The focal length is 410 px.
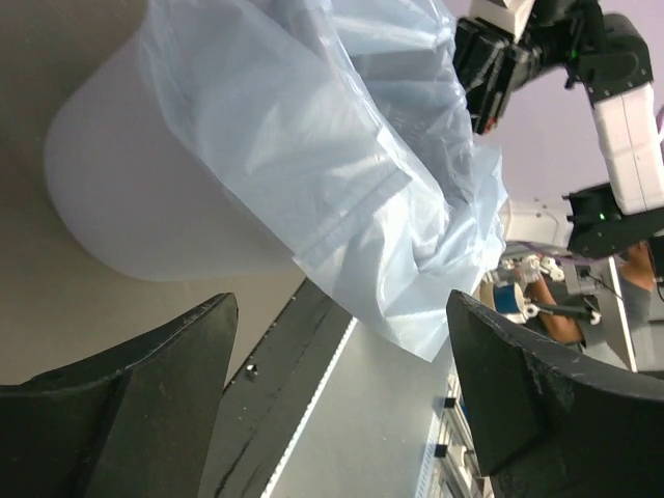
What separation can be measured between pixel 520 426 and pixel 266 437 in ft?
1.373

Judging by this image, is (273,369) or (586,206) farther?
(586,206)

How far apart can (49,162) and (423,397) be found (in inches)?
30.29

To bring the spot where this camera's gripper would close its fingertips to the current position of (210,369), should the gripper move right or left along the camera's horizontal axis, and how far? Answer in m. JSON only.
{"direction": "left", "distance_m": 0.039}

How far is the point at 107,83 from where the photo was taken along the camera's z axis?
0.271 meters

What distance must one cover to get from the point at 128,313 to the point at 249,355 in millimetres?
153

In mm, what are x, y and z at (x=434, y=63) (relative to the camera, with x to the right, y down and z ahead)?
(77, -147, 319)

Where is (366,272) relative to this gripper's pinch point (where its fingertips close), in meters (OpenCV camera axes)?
(0.013, -0.008, 0.044)

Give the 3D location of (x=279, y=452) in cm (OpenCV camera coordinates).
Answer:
(-6.6, 23.3, 46.3)

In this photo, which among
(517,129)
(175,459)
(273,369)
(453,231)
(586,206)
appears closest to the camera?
(175,459)

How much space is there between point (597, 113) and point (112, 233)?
1.645ft

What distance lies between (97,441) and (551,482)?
0.082 metres

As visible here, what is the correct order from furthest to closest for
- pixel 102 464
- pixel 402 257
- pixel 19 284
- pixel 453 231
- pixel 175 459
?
pixel 19 284 → pixel 453 231 → pixel 402 257 → pixel 175 459 → pixel 102 464

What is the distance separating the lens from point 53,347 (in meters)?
0.295

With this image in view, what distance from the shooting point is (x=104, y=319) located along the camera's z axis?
32.9cm

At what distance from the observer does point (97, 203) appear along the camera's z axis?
0.291m

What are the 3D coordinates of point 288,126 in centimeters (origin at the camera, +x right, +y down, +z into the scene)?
(-2.1, -5.3, 17.3)

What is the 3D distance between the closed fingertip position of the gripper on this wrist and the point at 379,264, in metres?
0.048

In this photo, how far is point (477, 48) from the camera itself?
37.5 centimetres

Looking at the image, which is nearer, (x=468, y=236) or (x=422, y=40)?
(x=468, y=236)

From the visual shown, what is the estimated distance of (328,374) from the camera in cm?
57.4

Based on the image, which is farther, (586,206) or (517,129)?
(517,129)

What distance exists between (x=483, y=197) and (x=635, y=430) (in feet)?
0.820

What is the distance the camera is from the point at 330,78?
0.552ft

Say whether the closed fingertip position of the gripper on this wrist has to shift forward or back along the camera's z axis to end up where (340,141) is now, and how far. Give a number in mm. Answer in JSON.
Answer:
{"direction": "forward", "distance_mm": 27}

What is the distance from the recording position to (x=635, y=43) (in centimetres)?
39.5

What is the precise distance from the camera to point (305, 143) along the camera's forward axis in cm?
17.6
